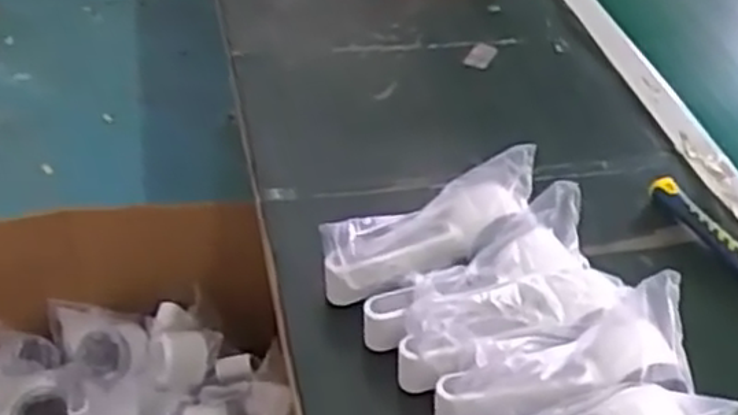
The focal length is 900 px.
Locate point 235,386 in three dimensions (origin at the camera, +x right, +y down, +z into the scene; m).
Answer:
(-0.137, 0.185, 0.937)

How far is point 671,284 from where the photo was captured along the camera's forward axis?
57.8cm

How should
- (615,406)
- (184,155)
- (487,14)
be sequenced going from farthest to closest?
(184,155) → (487,14) → (615,406)

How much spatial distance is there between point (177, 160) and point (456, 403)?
62.07 inches

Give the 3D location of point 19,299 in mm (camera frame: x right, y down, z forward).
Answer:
(-375, 99, 995)

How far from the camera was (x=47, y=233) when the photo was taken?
964mm

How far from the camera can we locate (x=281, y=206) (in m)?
0.76

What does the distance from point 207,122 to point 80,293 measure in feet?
3.64

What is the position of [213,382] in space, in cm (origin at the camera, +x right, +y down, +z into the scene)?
(-16.2, 18.3, 94.7)

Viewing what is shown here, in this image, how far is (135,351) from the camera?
0.97 metres

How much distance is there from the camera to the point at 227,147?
2055mm

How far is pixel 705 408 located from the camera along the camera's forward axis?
1.704ft

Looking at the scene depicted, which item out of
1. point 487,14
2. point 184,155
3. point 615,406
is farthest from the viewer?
point 184,155

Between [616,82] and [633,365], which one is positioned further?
[616,82]

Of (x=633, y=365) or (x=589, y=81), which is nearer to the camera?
(x=633, y=365)

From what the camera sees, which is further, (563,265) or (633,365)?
(563,265)

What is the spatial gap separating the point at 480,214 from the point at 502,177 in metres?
0.03

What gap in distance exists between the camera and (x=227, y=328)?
1.00 meters

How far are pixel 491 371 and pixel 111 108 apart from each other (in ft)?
5.79

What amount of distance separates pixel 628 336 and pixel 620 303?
2.4 cm

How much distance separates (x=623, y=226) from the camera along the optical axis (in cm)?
77.1

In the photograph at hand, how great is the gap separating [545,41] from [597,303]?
45.2 cm

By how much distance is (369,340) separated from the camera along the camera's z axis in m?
0.65
